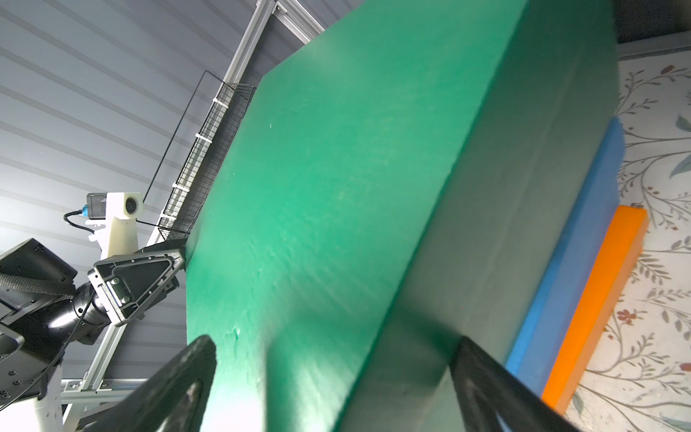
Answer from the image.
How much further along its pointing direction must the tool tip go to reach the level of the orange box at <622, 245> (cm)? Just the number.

10.6

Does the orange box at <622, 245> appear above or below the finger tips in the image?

above

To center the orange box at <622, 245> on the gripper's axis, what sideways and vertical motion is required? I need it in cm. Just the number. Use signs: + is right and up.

[23.5, -2.3]

